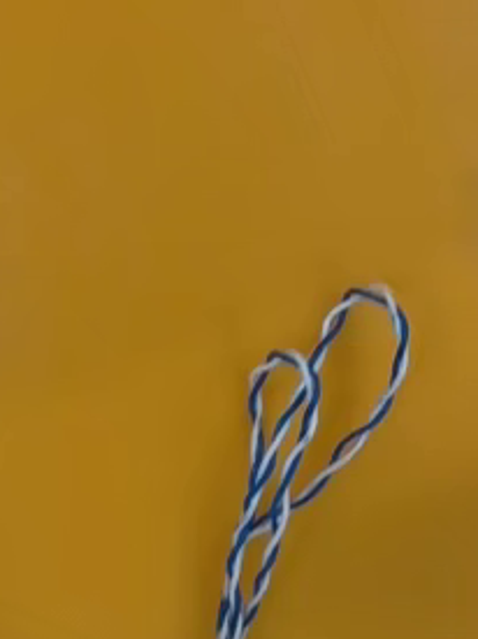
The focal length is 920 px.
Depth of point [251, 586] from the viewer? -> 0.169 metres
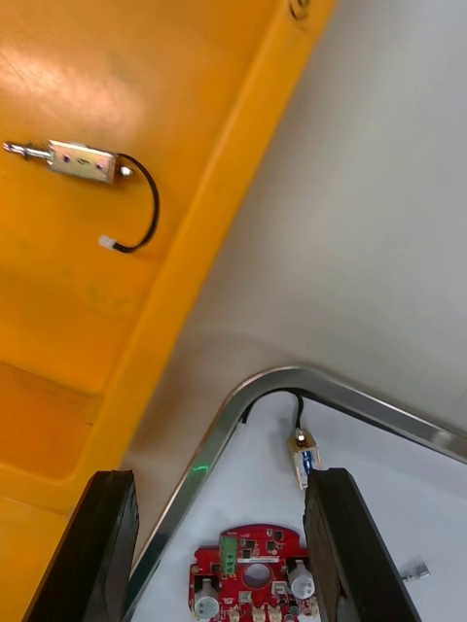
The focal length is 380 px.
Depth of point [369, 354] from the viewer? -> 0.231 metres
